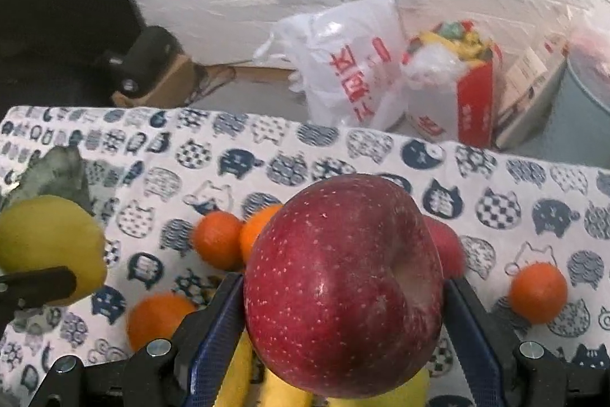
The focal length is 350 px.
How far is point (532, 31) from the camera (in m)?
0.630
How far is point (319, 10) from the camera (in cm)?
75.5
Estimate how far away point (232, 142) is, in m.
0.341
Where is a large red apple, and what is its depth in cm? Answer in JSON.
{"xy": [342, 276], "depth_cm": 8.1}
